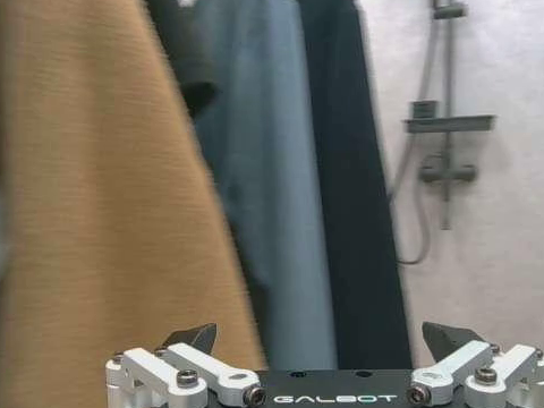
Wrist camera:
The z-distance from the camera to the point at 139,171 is 1 ft.
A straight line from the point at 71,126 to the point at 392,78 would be 5 ft long.
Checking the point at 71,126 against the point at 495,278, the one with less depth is the point at 71,126.
